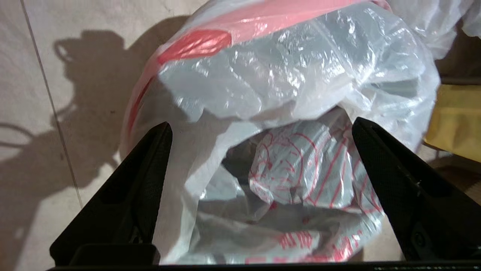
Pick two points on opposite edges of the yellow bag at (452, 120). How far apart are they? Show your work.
True size ≈ 14.0 cm
Edge pixels: (452, 85), (452, 152)
Size in pixels = 152 - 85 = 67 px
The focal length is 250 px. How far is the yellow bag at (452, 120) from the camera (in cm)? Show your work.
Distance = focal length × true size / size in pixels = 250 × 14.0 / 67 = 52.2 cm
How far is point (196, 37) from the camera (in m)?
0.142
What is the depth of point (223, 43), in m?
0.144
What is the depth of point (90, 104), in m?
0.369
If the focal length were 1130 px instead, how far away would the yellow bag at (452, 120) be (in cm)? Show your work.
Distance = focal length × true size / size in pixels = 1130 × 14.0 / 67 = 236.1 cm
